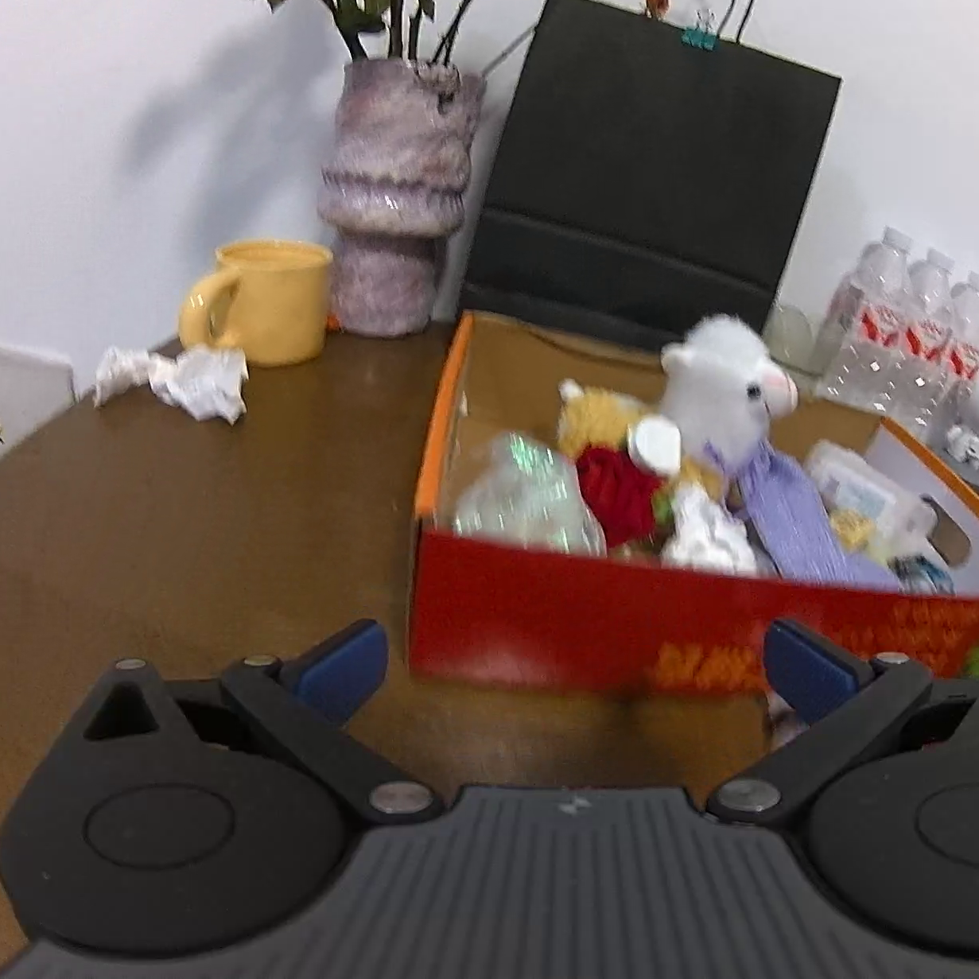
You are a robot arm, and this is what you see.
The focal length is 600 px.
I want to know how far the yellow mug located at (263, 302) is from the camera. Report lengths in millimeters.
It's roughly 368 mm from the lens.
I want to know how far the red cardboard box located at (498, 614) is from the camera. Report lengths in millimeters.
It's roughly 187 mm from the lens.
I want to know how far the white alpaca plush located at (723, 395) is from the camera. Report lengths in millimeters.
It's roughly 277 mm from the lens.
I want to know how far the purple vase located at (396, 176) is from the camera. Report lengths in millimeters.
It's roughly 408 mm from the lens.
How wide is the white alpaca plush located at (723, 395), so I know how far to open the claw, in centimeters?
It's about 5.7 cm across.
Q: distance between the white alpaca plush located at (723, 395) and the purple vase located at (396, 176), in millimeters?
Best guess: 317 mm.
